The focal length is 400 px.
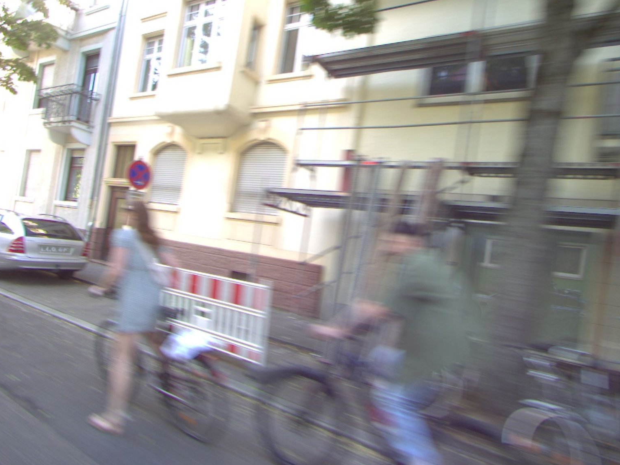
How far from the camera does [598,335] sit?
579 centimetres

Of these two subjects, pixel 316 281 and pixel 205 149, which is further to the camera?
pixel 205 149

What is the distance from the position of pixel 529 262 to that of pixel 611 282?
2579 mm

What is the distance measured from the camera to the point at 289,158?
9.30 metres

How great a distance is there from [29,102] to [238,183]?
1206 centimetres

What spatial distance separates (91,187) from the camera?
13.6 m

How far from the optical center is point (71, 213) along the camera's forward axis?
14.3m

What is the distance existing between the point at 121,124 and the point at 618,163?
42.8 ft

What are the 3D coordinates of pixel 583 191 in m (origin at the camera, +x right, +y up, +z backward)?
(4.25, 0.62, -6.14)

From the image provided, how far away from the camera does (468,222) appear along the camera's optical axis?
23.2 ft

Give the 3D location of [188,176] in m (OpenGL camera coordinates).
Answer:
(-3.30, 1.48, -11.17)

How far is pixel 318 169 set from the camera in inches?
348

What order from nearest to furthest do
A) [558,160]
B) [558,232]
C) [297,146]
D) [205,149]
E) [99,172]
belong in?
[558,160]
[558,232]
[297,146]
[205,149]
[99,172]

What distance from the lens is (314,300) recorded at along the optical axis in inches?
332

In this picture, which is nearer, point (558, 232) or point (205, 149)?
point (558, 232)

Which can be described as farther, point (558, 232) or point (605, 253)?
point (558, 232)

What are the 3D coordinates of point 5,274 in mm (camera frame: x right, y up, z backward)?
(-7074, -944, -9593)

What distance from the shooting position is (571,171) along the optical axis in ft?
18.3

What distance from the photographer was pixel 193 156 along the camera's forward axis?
11.1m

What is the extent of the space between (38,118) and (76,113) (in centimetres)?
243

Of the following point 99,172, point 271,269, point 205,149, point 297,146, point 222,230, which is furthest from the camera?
point 99,172

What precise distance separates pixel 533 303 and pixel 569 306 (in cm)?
297

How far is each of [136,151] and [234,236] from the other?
493 centimetres
